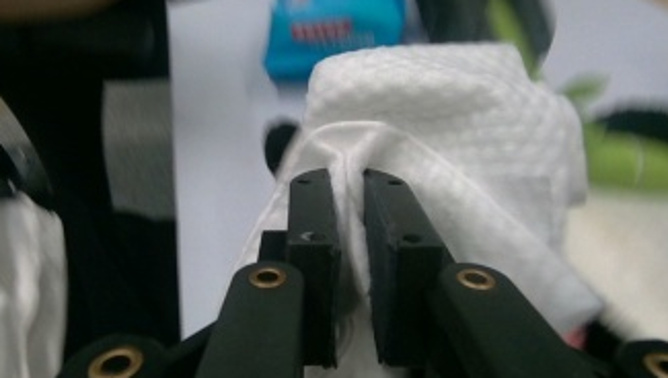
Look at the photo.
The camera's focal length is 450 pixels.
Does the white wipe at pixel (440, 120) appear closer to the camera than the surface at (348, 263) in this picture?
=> No
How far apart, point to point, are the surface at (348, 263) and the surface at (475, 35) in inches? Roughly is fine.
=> The 3D distance between the surface at (348, 263) and the surface at (475, 35) comes to 3 in.
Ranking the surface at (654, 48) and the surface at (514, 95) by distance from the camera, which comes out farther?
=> Between the surface at (654, 48) and the surface at (514, 95), the greater distance from the camera belongs to the surface at (654, 48).
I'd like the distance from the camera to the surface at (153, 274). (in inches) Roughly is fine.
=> The picture puts the surface at (153, 274) at a depth of 14 in.
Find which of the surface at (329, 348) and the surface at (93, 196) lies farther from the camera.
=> Between the surface at (329, 348) and the surface at (93, 196), the one lying at greater depth is the surface at (93, 196).
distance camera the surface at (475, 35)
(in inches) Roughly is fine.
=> The distance between the lens and the surface at (475, 35) is 5 in.
